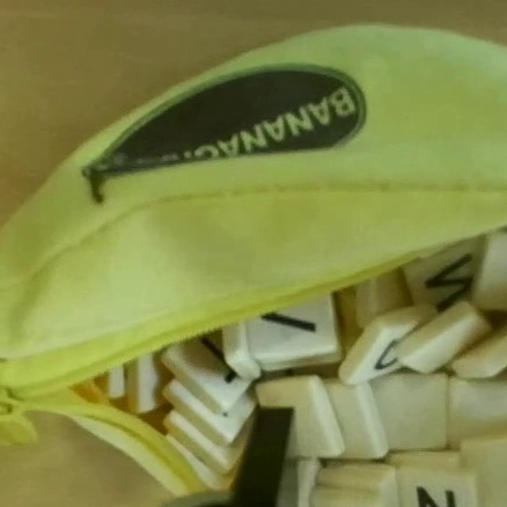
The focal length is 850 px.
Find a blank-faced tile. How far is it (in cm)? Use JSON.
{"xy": [406, 392], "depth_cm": 18.6}
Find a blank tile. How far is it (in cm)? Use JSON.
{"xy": [489, 402], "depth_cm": 18.7}
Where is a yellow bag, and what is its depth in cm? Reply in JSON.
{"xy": [366, 144], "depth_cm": 14.8}
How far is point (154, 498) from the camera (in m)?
0.212
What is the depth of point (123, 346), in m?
0.152
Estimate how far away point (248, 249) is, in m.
0.146
